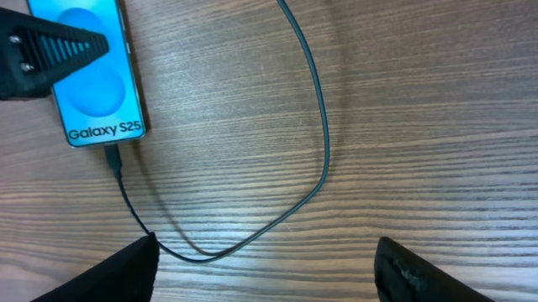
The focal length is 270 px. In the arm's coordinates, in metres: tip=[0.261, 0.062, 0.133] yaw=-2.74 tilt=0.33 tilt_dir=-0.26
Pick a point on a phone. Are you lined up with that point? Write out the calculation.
Phone: at (96, 95)
Where the gripper would land: (312, 155)
Offset right in the picture ≈ -0.200 m
Offset up in the picture ≈ 0.048 m
Picture right, in the arm's axes = (cos(yaw), sin(yaw)) = (cos(-2.74), sin(-2.74)) = (-0.920, -0.391)
Picture up, in the arm's axes = (-sin(yaw), cos(yaw)) = (0.391, -0.920)
Move = offset right × picture right + offset up × picture up = -0.200 × (-0.920, -0.391) + 0.048 × (0.391, -0.920) = (0.203, 0.034) m
Target = tip + move = (0.261, 0.062) + (0.203, 0.034) = (0.464, 0.096) m
Distance to move = √(0.203² + 0.034²) = 0.206 m
Lined up (within 0.02 m)? 0.206 ≥ 0.02, so no
